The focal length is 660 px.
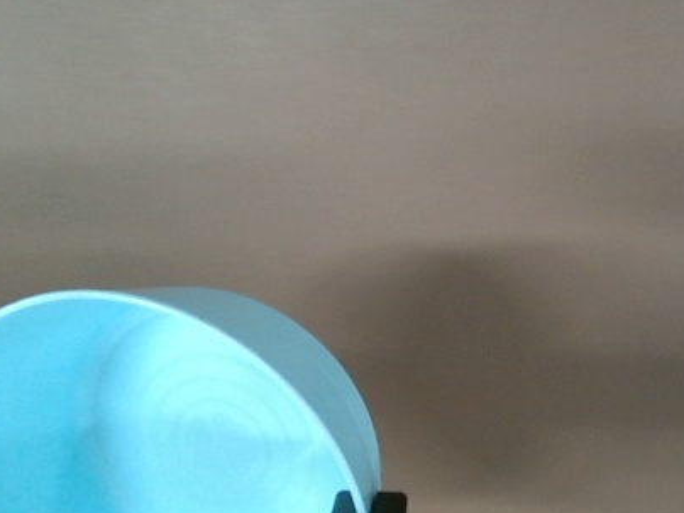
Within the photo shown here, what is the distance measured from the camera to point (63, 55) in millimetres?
300

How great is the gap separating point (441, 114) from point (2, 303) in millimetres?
243

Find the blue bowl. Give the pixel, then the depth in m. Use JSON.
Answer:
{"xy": [126, 461], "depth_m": 0.205}

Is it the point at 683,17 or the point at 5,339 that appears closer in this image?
the point at 5,339

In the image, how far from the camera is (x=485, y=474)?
11.30 inches

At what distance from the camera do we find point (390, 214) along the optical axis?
0.27 metres

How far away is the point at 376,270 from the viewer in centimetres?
27.9

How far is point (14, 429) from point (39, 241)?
16.2 cm

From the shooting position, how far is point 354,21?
256 millimetres

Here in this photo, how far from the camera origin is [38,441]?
19.4 cm

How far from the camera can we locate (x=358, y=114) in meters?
0.27

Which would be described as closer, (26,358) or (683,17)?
(26,358)

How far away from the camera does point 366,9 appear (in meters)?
0.25

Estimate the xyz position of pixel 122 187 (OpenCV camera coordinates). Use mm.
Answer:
(-97, -31, 308)

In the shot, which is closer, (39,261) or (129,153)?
(129,153)

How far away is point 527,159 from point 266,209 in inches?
4.40

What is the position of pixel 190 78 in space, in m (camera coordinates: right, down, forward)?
(-0.062, -0.073, 0.284)
